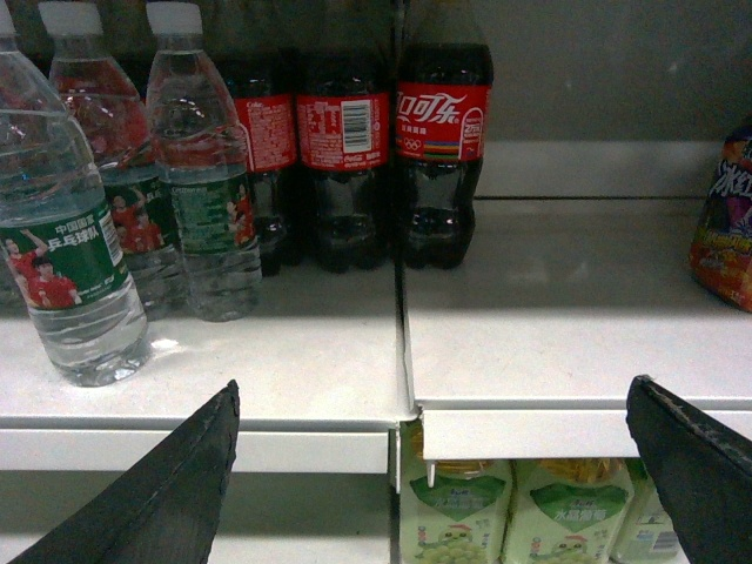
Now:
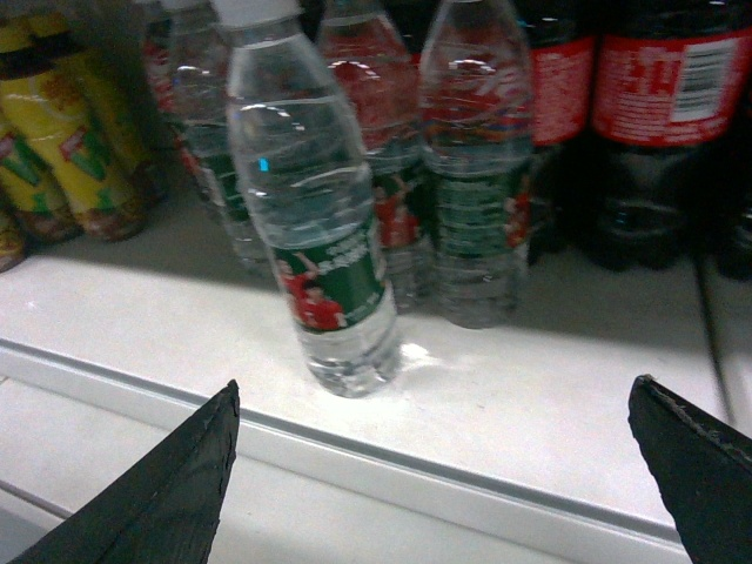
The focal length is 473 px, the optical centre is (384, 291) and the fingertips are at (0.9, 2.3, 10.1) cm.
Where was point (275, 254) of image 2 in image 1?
[1, 234]
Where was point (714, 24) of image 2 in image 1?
[358, 89]
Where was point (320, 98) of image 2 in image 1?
[43, 111]
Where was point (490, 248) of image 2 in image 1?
[220, 244]
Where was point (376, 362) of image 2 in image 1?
[125, 352]
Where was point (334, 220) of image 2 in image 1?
[60, 202]
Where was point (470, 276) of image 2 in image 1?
[207, 271]
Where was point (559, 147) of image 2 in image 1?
[276, 174]
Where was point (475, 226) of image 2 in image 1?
[204, 225]
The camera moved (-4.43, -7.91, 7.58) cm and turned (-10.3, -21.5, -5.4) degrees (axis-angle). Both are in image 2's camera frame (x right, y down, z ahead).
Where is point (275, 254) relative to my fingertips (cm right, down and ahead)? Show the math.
In image 1: (1, 234)
Lens distortion: small
With the camera's turn undone = (1, 234) rotated by (10.3, 21.5, 5.4) degrees = (235, 140)
Disparity in y = 140 − 254 = -114 px
Pixels from centre = 140 − 291 = -151 px
Depth = (focal length × move down − pixels from centre × move ahead) ÷ disparity = (473 × (-7.91) − (-151) × 7.58) ÷ (-114) = (-3741.43 − (-1144.58)) ÷ (-114) = -2596.85 ÷ (-114) = 22.8 cm
Right of the camera = (x − centre x) × depth ÷ focal length = (275 − 384) × 22.8 ÷ 473 = -5.3 cm
Down from the camera = (y − centre y) × depth ÷ focal length = (254 − 291) × 22.8 ÷ 473 = -1.8 cm
Offset = (right, down, depth) − fingertips = (-5.3, -1.8, 22.8) − (0.9, 2.3, 10.1) = (-6.2, -4.1, 12.7) cm
Between the fingers? no
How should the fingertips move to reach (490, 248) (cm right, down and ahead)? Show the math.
In image 1: (220, 244)
Lens distortion: small
With the camera's turn undone = (220, 244) rotated by (10.3, 21.5, 5.4) degrees = (410, 153)
Disparity in y = 153 − 248 = -95 px
Pixels from centre = 153 − 291 = -138 px
Depth = (focal length × move down − pixels from centre × move ahead) ÷ disparity = (473 × (-7.91) − (-138) × 7.58) ÷ (-95) = (-3741.43 − (-1046.04)) ÷ (-95) = -2695.39 ÷ (-95) = 28.4 cm
Right of the camera = (x − centre x) × depth ÷ focal length = (490 − 384) × 28.4 ÷ 473 = 6.4 cm
Down from the camera = (y − centre y) × depth ÷ focal length = (248 − 291) × 28.4 ÷ 473 = -2.6 cm
Offset = (right, down, depth) − fingertips = (6.4, -2.6, 28.4) − (0.9, 2.3, 10.1) = (5.5, -4.9, 18.3) cm
Between the fingers? no
